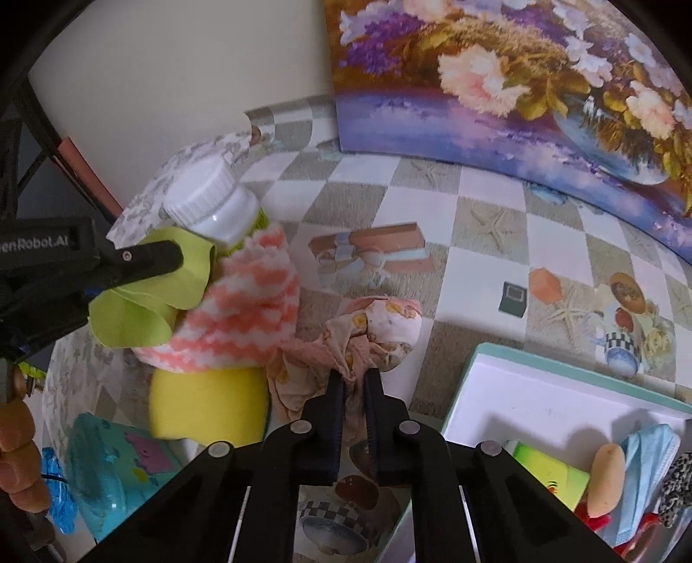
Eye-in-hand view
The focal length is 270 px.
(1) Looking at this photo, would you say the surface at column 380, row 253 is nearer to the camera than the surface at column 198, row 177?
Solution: No
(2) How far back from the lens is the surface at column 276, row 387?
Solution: Close to 0.131 m.
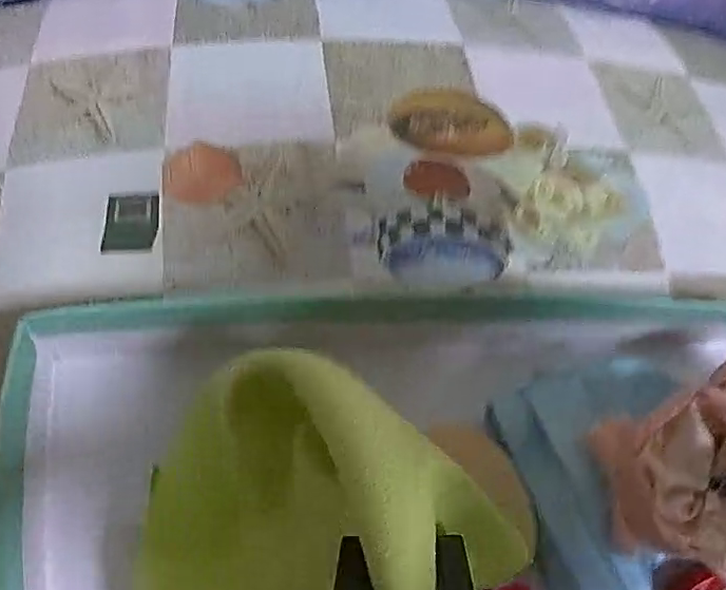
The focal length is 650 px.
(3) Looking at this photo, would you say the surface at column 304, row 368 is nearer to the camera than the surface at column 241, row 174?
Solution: Yes
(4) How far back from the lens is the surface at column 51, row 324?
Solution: Close to 0.177 m.
